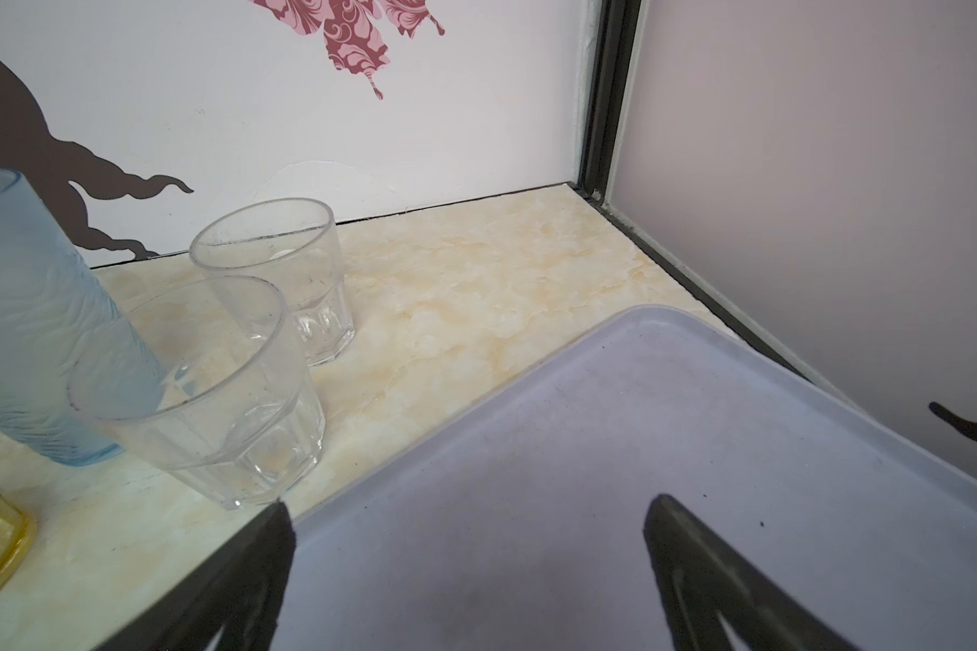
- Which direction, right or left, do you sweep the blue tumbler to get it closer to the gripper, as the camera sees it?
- right
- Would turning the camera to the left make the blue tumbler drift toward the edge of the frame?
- no
